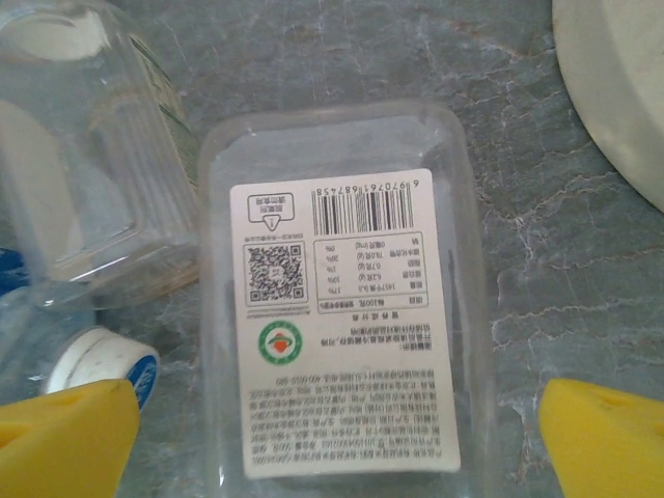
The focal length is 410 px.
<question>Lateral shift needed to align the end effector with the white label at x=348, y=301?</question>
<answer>right: 0.3 cm</answer>
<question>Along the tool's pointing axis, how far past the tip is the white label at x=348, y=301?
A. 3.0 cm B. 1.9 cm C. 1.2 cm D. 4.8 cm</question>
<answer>A</answer>
